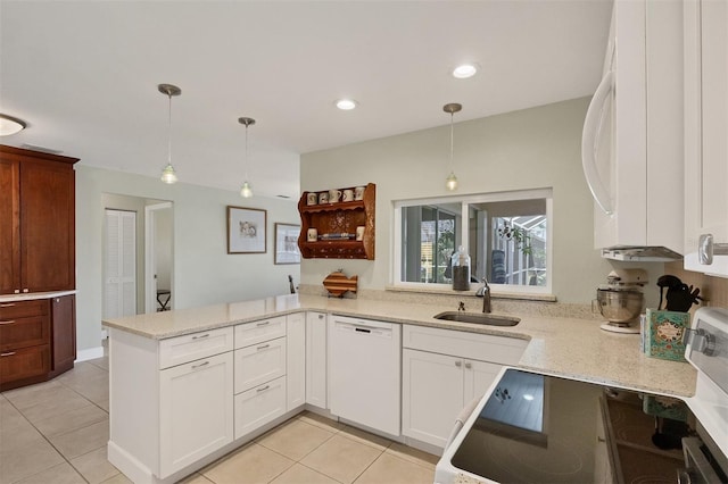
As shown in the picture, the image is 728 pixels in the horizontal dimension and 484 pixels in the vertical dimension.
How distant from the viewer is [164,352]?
189 cm

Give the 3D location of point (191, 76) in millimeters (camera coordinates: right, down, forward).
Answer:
(-1023, -982, 2090)

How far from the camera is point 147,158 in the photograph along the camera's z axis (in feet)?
12.8

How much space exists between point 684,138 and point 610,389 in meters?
0.81

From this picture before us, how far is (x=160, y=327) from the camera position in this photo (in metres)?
1.99

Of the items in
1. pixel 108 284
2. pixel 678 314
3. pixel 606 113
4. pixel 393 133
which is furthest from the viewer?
pixel 108 284

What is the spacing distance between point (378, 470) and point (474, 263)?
1.65 m

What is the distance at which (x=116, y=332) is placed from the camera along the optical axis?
2.12 meters

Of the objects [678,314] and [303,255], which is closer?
[678,314]

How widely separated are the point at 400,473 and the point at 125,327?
1.82 metres

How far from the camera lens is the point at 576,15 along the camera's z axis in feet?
5.07

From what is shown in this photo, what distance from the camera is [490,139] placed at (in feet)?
8.80

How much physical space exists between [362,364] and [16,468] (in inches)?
86.4

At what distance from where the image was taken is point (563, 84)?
217 cm

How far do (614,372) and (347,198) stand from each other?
251cm

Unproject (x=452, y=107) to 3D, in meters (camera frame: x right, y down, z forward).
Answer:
(0.63, -0.96, 2.51)

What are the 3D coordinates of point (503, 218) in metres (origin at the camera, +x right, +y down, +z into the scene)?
(1.10, -0.18, 2.77)

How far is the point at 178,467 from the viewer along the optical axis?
6.44 ft

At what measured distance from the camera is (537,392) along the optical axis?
1100 mm

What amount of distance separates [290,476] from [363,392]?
2.24 ft

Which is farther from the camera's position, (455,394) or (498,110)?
(498,110)

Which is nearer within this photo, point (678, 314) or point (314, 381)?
point (678, 314)

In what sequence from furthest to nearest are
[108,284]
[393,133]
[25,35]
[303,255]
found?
[108,284] > [303,255] > [393,133] > [25,35]
